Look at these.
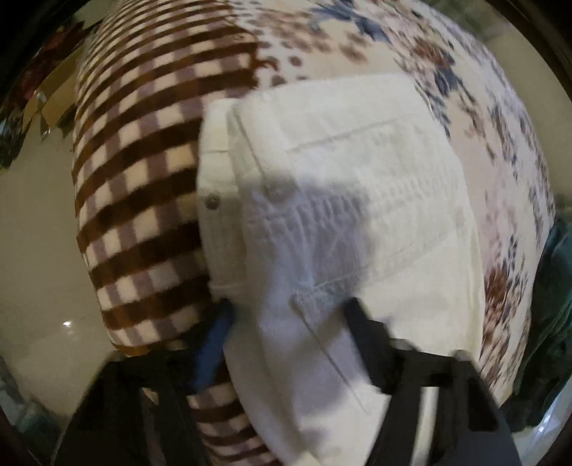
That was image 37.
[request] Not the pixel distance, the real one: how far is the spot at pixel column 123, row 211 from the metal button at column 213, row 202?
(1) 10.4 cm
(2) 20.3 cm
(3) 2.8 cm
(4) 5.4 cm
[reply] 4
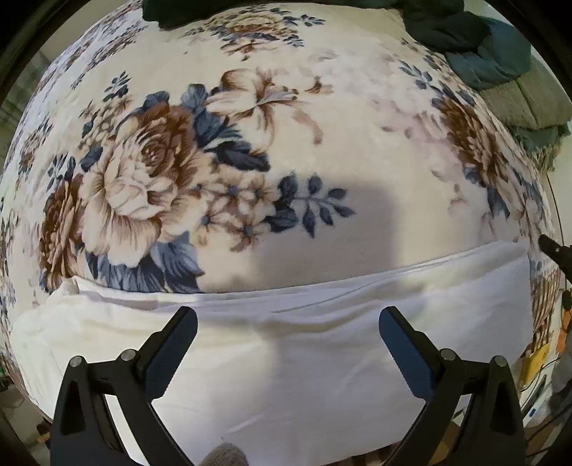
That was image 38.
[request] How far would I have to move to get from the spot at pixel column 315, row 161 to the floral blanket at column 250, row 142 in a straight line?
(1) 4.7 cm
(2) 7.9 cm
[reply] 2
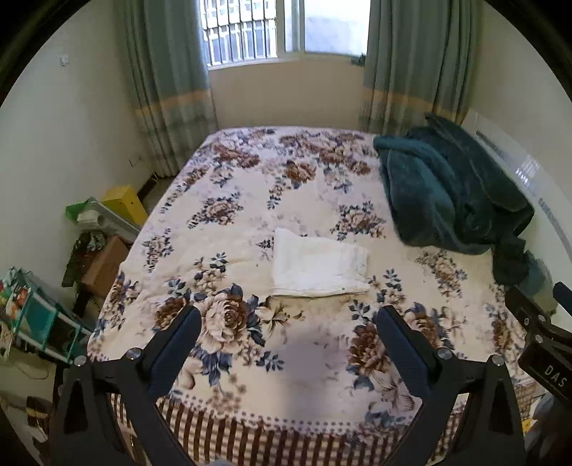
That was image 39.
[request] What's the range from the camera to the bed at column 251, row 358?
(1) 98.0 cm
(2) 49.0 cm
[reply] 2
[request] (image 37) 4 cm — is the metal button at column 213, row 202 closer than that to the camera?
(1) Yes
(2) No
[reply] 2
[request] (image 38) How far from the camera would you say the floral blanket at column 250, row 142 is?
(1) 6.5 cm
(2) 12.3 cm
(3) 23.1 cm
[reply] 3
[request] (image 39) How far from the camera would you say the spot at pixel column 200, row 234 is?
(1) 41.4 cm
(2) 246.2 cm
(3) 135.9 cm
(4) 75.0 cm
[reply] 4
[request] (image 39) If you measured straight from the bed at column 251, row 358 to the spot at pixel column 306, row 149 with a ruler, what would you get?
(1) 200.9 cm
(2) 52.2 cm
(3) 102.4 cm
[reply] 3
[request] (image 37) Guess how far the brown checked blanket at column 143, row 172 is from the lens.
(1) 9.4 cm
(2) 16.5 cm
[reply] 1
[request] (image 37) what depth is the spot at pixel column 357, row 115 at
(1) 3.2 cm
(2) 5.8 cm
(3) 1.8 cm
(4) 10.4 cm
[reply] 4
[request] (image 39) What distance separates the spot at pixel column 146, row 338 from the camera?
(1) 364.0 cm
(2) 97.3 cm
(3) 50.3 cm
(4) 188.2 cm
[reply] 3
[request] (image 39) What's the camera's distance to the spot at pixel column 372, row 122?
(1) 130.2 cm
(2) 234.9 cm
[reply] 1
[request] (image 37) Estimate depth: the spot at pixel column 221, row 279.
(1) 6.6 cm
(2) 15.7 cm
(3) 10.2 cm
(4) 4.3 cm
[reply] 3
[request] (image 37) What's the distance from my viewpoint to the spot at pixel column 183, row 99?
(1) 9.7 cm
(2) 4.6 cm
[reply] 1
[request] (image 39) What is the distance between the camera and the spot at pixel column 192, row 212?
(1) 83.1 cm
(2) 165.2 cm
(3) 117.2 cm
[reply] 1
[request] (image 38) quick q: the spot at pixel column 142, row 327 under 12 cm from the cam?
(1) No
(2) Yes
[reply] 1
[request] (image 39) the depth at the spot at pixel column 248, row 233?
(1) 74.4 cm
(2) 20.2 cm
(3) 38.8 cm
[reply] 1
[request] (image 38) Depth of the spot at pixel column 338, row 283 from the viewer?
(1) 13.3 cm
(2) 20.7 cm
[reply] 2
